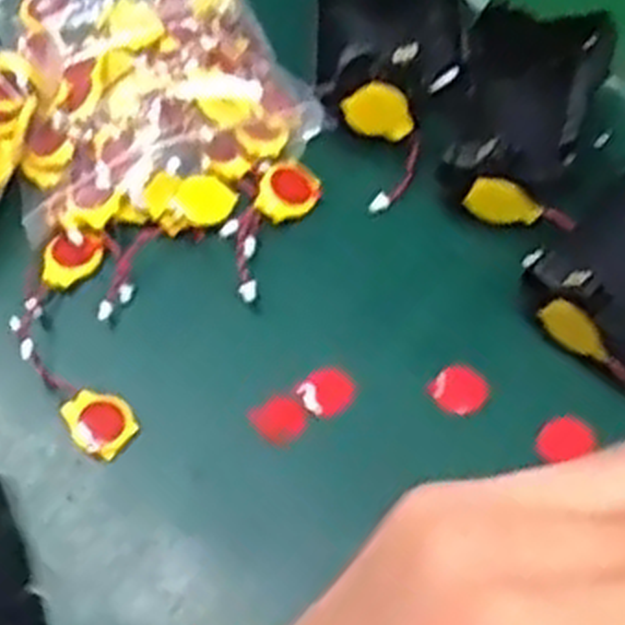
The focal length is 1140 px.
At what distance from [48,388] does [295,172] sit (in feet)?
0.378

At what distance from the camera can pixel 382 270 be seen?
1.269 ft

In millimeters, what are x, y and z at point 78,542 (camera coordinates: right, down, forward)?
(-72, 71, 345)

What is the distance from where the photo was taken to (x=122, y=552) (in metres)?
0.340

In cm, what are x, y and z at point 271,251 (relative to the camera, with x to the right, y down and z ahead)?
(-1.4, -2.1, 39.2)

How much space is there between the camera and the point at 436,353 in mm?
371

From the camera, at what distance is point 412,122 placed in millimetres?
405

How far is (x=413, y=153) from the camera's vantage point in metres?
0.406

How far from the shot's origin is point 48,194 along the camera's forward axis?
0.407 m

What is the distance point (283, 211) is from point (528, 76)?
0.306 ft

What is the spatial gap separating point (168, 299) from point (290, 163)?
0.067m

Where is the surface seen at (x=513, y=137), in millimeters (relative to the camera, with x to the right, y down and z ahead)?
(66, -57, 384)

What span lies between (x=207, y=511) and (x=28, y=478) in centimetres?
6.0

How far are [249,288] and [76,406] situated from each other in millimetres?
69

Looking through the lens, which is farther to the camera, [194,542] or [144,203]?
[144,203]

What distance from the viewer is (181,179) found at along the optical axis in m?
0.400

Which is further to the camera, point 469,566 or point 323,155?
point 323,155

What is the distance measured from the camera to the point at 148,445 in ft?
1.179

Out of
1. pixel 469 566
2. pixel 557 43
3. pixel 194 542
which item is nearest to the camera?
pixel 469 566

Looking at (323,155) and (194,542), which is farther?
(323,155)

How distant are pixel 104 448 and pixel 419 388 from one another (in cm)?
10.2

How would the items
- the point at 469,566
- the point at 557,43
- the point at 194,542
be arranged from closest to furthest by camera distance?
the point at 469,566 < the point at 194,542 < the point at 557,43

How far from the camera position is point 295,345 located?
1.226 ft
